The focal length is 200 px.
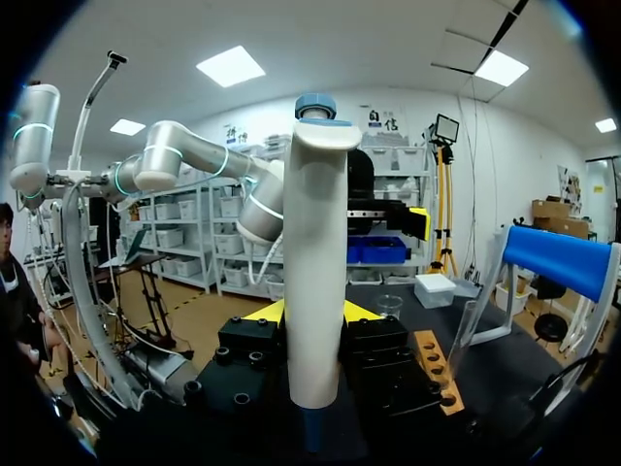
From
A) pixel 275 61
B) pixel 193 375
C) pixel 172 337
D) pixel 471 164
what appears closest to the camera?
pixel 193 375

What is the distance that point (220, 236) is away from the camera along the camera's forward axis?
2.157 metres

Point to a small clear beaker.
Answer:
(389, 307)

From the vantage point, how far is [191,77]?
1551 millimetres

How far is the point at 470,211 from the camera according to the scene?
2016 mm

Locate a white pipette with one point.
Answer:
(316,272)

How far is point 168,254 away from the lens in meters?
2.713

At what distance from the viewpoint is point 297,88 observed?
2.234 metres

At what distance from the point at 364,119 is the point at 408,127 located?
0.553 metres

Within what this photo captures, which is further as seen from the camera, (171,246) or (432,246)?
(171,246)

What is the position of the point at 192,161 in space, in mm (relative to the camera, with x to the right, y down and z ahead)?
(-368, -197, 515)

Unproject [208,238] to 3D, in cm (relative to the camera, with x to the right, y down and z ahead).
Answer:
(-146.9, 15.4, 255.0)

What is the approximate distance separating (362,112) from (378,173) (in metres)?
1.045

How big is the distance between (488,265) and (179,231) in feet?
14.966

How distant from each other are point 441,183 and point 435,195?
0.175 m

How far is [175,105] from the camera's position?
205.5 cm

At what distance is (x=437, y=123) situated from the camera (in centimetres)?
130.3

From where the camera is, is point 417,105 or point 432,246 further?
point 417,105

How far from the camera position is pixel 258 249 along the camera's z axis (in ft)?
7.000
